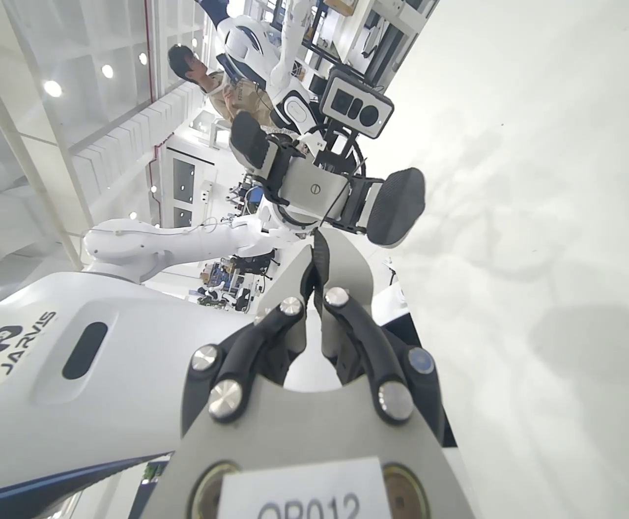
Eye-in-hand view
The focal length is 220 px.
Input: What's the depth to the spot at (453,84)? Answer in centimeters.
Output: 31.1 cm
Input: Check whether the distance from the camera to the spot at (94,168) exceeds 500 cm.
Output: No
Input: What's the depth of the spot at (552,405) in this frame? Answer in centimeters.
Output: 14.6 cm
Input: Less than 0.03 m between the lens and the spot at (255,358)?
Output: No
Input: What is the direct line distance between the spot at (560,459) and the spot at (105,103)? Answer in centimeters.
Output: 512.1 cm
